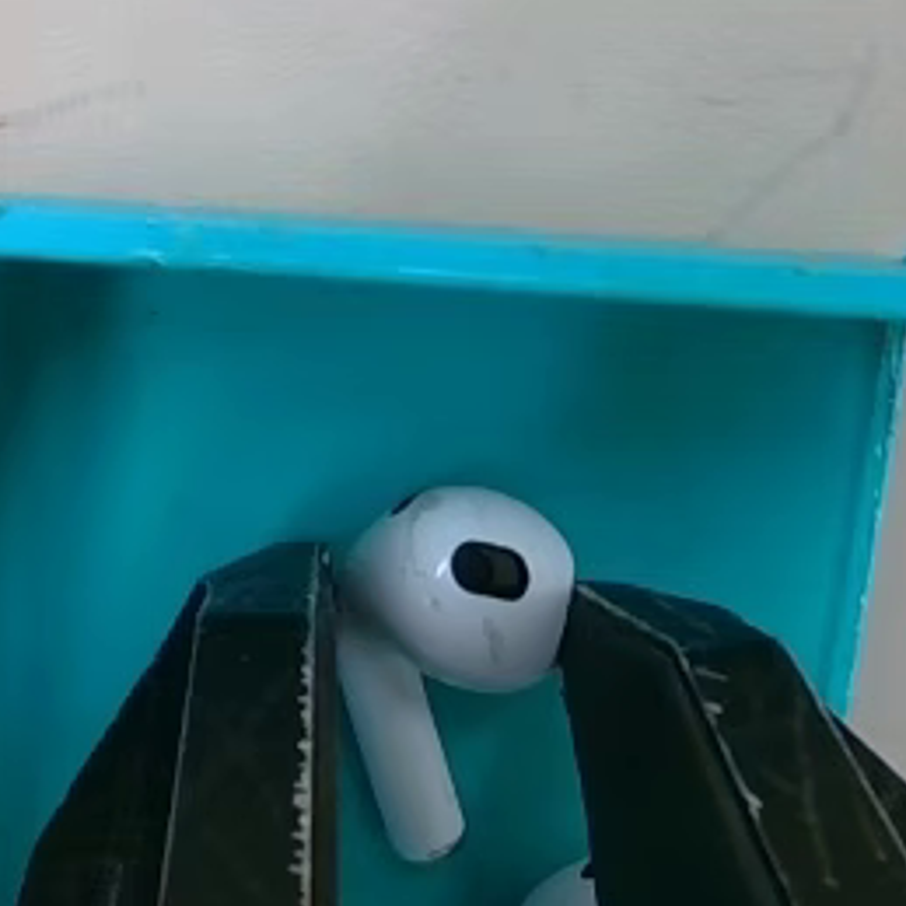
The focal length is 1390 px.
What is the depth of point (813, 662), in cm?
10.6
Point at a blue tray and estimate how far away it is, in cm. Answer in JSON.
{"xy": [103, 404], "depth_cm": 10.2}
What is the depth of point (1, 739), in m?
0.10
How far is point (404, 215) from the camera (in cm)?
10.1
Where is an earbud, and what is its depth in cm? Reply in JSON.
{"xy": [459, 578], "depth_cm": 9.4}
